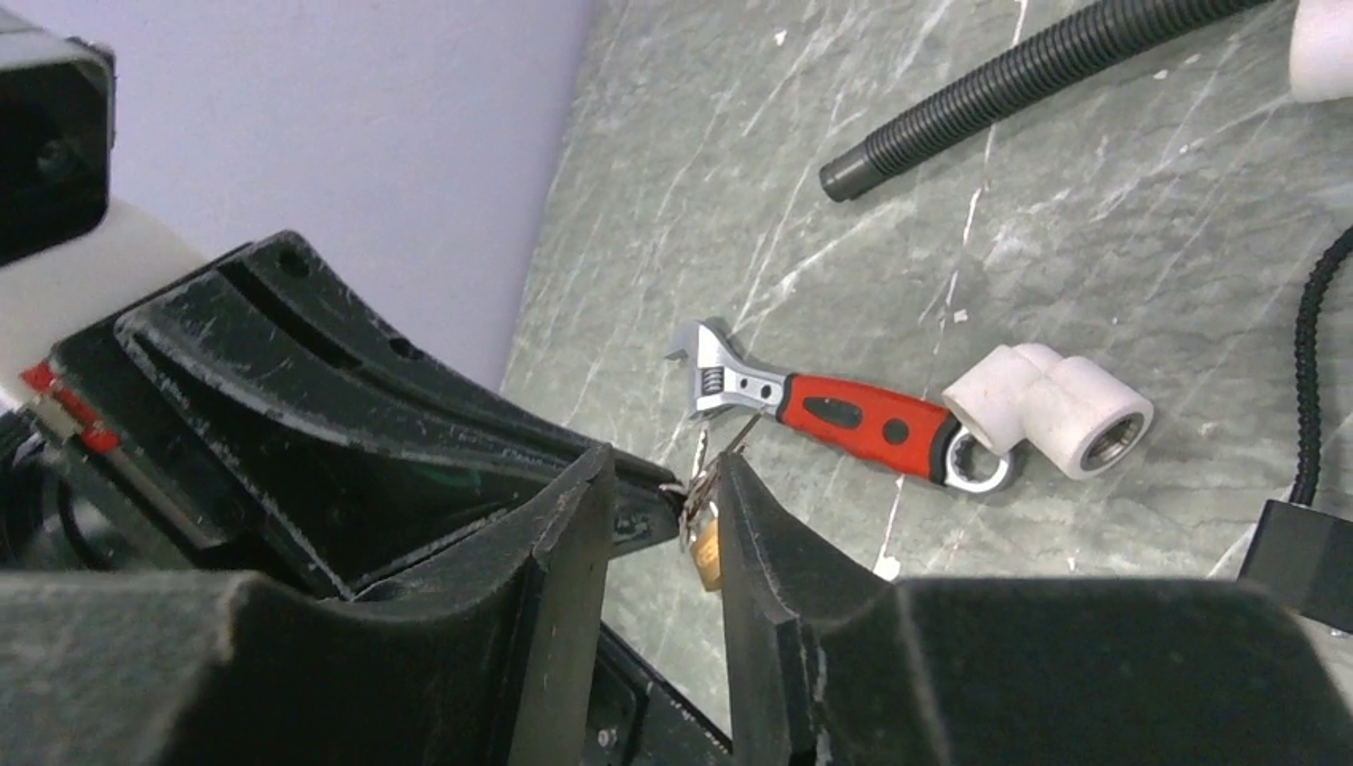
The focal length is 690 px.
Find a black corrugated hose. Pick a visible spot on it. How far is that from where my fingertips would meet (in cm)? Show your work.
Where the fingertips would meet: at (662, 467), depth: about 14.9 cm
Black corrugated hose: at (1036, 78), depth: about 30.1 cm
Ahead = object depth - fingertip depth = 30.1 - 14.9 = 15.2 cm
Right of the fingertips: about 15.8 cm
Down from the fingertips: about -15.1 cm
Distance = sqrt(ahead^2 + right^2 + down^2) = sqrt(15.2^2 + 15.8^2 + (-15.1)^2) = 26.6 cm
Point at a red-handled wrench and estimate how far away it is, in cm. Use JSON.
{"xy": [899, 431], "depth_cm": 32.6}
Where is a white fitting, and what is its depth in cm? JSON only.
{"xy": [1041, 398], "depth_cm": 25.3}
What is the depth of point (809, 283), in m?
0.407
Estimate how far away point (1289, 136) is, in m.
0.239
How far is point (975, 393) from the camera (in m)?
0.268
